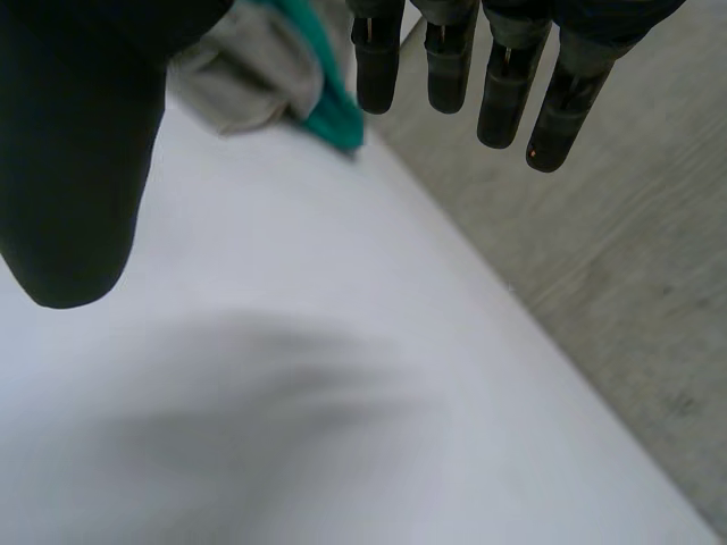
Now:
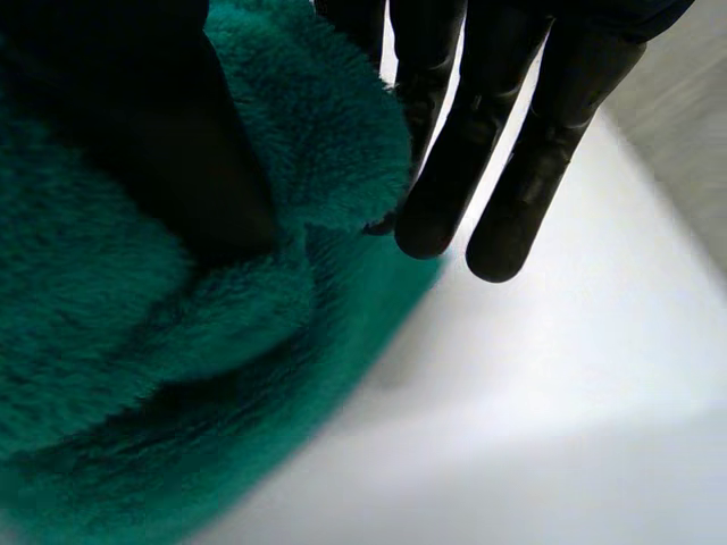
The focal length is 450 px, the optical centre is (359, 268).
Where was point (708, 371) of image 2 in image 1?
[654, 527]
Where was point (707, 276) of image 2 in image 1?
[619, 428]
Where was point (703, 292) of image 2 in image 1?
[623, 445]
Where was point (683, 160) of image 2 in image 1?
[579, 332]
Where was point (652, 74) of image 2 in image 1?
[544, 266]
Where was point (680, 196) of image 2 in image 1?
[584, 361]
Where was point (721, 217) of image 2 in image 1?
[616, 377]
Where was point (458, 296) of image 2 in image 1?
[505, 523]
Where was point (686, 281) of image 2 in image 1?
[611, 439]
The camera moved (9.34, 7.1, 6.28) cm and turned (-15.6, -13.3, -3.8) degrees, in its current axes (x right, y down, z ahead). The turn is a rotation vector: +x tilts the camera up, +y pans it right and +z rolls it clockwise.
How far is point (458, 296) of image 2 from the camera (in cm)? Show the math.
Match in image 1: (505, 523)
Lens distortion: small
Without the rotation = (505, 523) rotated by (15.6, 13.3, 3.8) degrees = (593, 408)
Disparity in x = 593 − 458 = 135 px
Pixels from centre = 593 − 359 = 234 px
Depth = (focal length × move right − pixels from centre × move ahead) ÷ disparity = (450 × 9.34 − 234 × 6.28) ÷ 135 = (4203 − 1469.52) ÷ 135 = 2733.48 ÷ 135 = 20.2 cm
